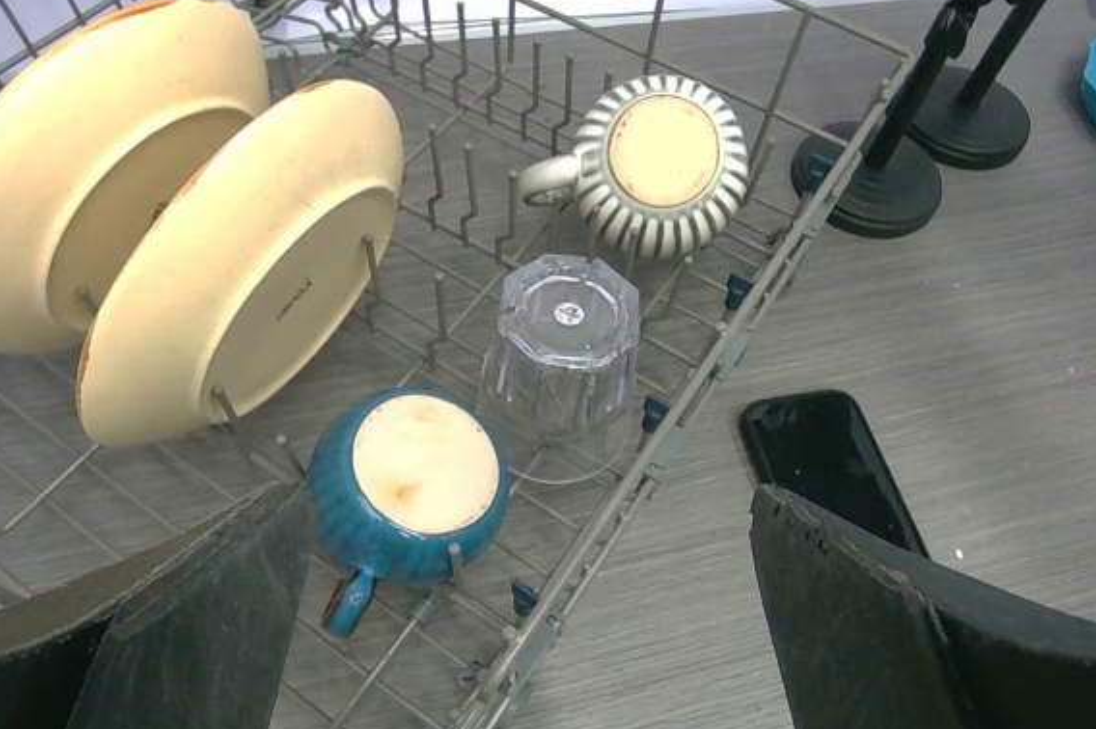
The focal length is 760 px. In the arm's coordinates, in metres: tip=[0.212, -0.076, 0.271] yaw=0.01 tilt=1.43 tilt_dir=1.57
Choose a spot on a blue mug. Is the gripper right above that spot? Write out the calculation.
Blue mug: pixel (406, 477)
Spot straight below the gripper: (518, 634)
Error right in the image ≈ -0.044 m
Error up in the image ≈ 0.070 m
Image right, in the arm's axes = (cos(yaw), sin(yaw)) = (cos(0.01), sin(0.01)) = (1.000, 0.010)
Image up, in the arm's axes = (-sin(yaw), cos(yaw)) = (-0.010, 1.000)
Move = error right × image right + error up × image up = -0.044 × (1.000, 0.010) + 0.070 × (-0.010, 1.000) = (-0.045, 0.070) m
Goal = tip + move = (0.212, -0.076) + (-0.045, 0.070) = (0.167, -0.006) m
Distance to move = √((-0.045)² + 0.070²) = 0.083 m
Lined up (within 0.02 m)? 0.083 ≥ 0.02, so no
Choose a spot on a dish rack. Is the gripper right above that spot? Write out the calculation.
Dish rack: pixel (388, 710)
Spot straight below the gripper: (518, 634)
Error right in the image ≈ -0.059 m
Error up in the image ≈ 0.003 m
Image right, in the arm's axes = (cos(yaw), sin(yaw)) = (cos(0.01), sin(0.01)) = (1.000, 0.010)
Image up, in the arm's axes = (-sin(yaw), cos(yaw)) = (-0.010, 1.000)
Move = error right × image right + error up × image up = -0.059 × (1.000, 0.010) + 0.003 × (-0.010, 1.000) = (-0.059, 0.002) m
Goal = tip + move = (0.212, -0.076) + (-0.059, 0.002) = (0.153, -0.074) m
Distance to move = √((-0.059)² + 0.002²) = 0.059 m
Lined up (within 0.02 m)? 0.059 ≥ 0.02, so no
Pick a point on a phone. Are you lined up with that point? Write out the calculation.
Phone: pixel (809, 444)
Spot straight below the gripper: (518, 634)
Error right in the image ≈ 0.174 m
Error up in the image ≈ 0.150 m
Image right, in the arm's axes = (cos(yaw), sin(yaw)) = (cos(0.01), sin(0.01)) = (1.000, 0.010)
Image up, in the arm's axes = (-sin(yaw), cos(yaw)) = (-0.010, 1.000)
Move = error right × image right + error up × image up = 0.174 × (1.000, 0.010) + 0.150 × (-0.010, 1.000) = (0.172, 0.152) m
Goal = tip + move = (0.212, -0.076) + (0.172, 0.152) = (0.384, 0.076) m
Distance to move = √(0.172² + 0.152²) = 0.230 m
Lined up (within 0.02 m)? 0.230 ≥ 0.02, so no
